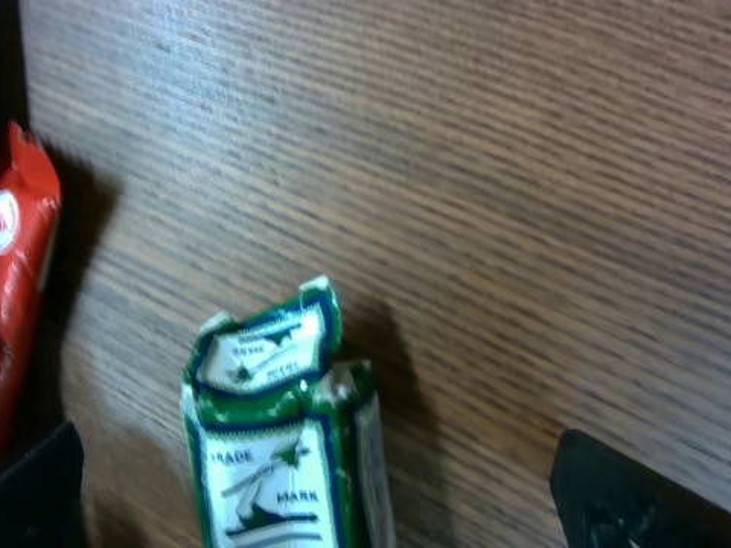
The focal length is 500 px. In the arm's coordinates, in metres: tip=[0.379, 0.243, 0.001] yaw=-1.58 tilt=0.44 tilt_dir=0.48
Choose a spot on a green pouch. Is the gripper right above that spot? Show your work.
Green pouch: at (280, 408)
Going straight down, the gripper lands at: (317, 453)
Offset right in the picture ≈ -0.003 m
Offset up in the picture ≈ 0.013 m
Picture right, in the arm's axes = (cos(yaw), sin(yaw)) = (cos(-1.58), sin(-1.58)) = (-0.009, -1.000)
Picture up, in the arm's axes = (-sin(yaw), cos(yaw)) = (1.000, -0.009)
Move = offset right × picture right + offset up × picture up = -0.003 × (-0.009, -1.000) + 0.013 × (1.000, -0.009) = (0.013, 0.003) m
Goal = tip + move = (0.379, 0.243) + (0.013, 0.003) = (0.392, 0.246) m
Length of the move = √(0.013² + 0.003²) = 0.013 m
Lined up (within 0.02 m)? 0.013 < 0.02, so yes
